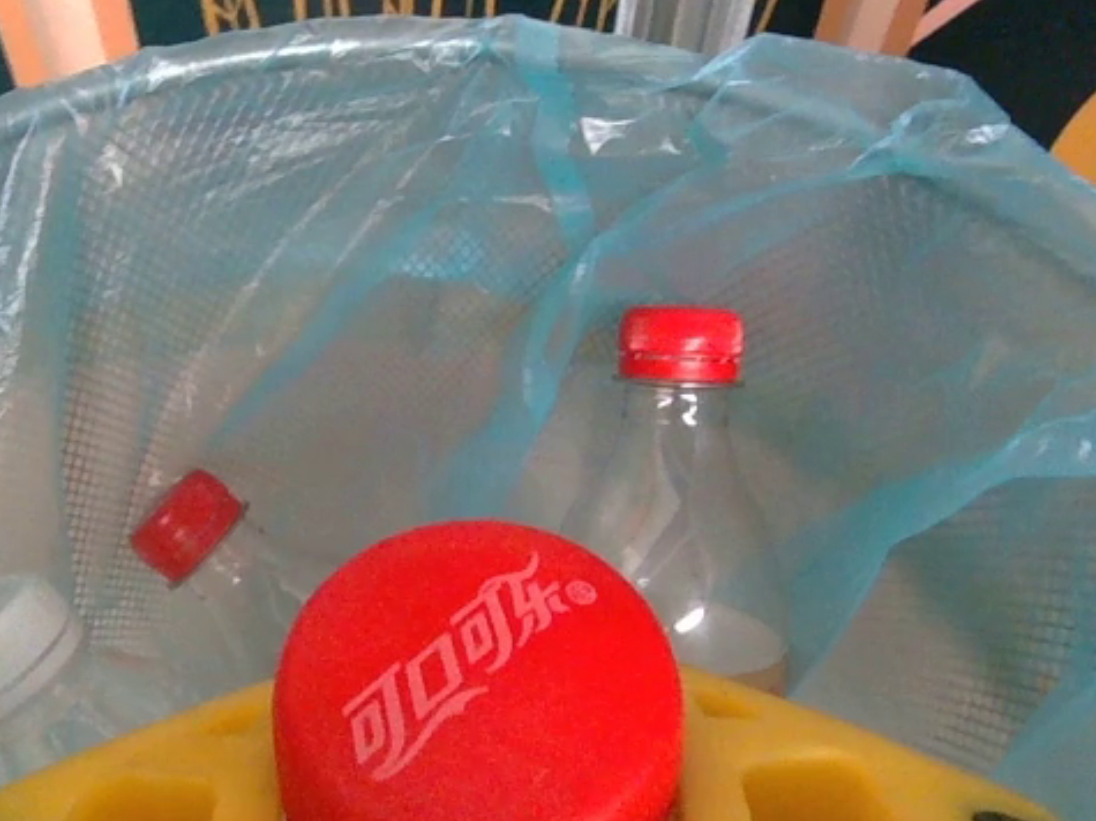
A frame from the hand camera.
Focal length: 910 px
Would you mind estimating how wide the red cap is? 1.9 centimetres
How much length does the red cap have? 2.9 centimetres
